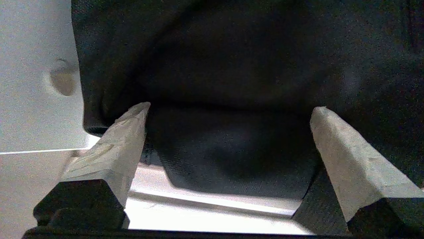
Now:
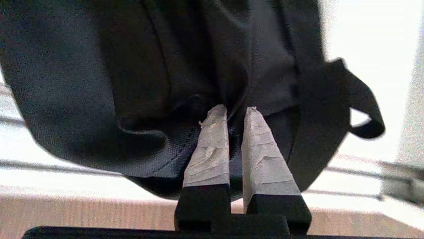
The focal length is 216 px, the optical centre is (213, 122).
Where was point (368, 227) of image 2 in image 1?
out of view
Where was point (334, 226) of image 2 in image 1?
out of view
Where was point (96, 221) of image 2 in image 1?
out of view
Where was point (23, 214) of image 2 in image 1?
out of view
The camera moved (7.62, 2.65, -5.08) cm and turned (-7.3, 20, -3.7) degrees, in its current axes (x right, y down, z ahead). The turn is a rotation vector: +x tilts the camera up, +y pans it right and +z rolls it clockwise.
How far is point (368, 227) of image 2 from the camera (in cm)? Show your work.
Same point in image 1: out of view, so can't triangulate
Estimated depth ≈ 53.3 cm
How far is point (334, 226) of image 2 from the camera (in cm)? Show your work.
Same point in image 1: out of view, so can't triangulate
Estimated depth ≈ 48.2 cm
